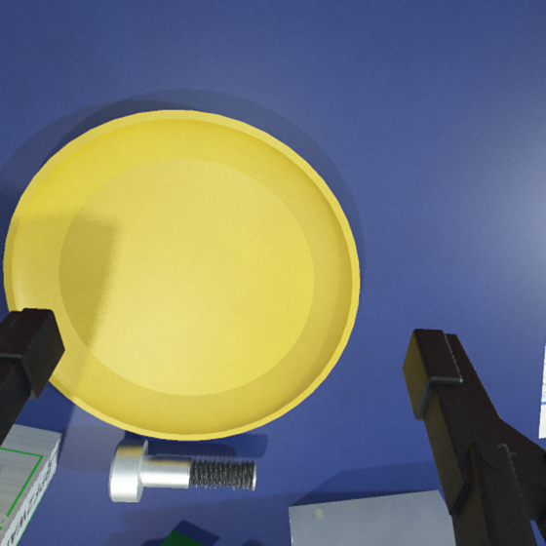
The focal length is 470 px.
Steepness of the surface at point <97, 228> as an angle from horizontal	0 deg
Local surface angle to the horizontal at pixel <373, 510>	90 deg
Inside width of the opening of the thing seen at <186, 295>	19.7 centimetres
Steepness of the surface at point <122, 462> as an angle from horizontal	55 deg
